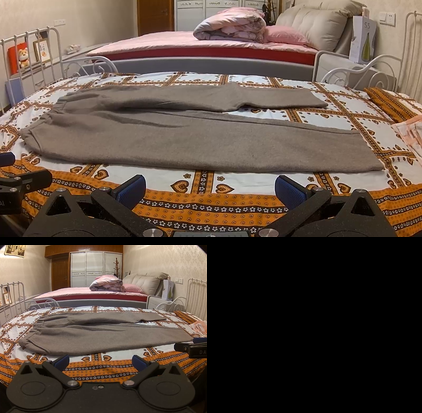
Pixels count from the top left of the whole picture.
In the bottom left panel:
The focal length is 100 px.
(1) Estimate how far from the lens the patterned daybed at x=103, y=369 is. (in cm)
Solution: 24.7 cm
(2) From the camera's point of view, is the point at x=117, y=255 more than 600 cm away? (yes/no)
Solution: no
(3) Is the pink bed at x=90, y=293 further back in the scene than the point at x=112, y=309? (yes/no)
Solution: yes
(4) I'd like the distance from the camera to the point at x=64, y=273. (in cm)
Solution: 347.4 cm
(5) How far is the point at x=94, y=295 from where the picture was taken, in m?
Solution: 1.331 m
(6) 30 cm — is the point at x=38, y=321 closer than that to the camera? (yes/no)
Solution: no
